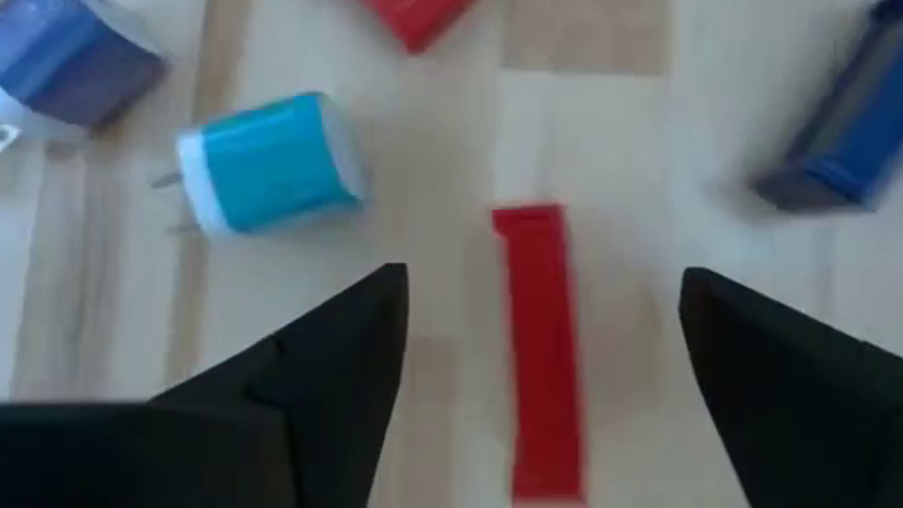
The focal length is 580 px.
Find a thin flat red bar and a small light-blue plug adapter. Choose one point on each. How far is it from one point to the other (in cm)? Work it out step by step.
Thin flat red bar: pixel (535, 340), depth: about 11.8 cm
Small light-blue plug adapter: pixel (262, 160), depth: about 13.0 cm
Difference in the image plane: about 7.1 cm
Depth difference = 13.0 - 11.8 = 1.2 cm
Straight-line distance = sqrt(difference in the image plane^2 + depth difference^2) = sqrt(7.1^2 + 1.2^2) = 7.2 cm
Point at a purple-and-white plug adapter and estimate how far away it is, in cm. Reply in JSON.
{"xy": [47, 47], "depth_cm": 13.8}
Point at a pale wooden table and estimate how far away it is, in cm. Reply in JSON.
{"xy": [599, 29], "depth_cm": 15.7}
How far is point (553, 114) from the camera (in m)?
0.16
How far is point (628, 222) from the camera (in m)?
0.15
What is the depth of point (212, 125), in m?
0.13
